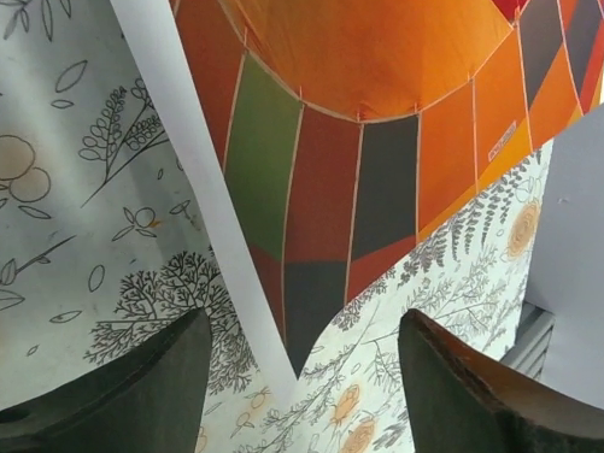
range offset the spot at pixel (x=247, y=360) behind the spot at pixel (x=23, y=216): 7.2 centimetres
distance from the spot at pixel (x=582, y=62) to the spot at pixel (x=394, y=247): 16.7 centimetres
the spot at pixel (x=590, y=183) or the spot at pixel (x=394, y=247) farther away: The spot at pixel (x=590, y=183)
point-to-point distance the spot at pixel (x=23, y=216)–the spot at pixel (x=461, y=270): 23.6 centimetres
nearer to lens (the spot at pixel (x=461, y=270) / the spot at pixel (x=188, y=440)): The spot at pixel (x=188, y=440)
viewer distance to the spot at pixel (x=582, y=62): 29.1 centimetres
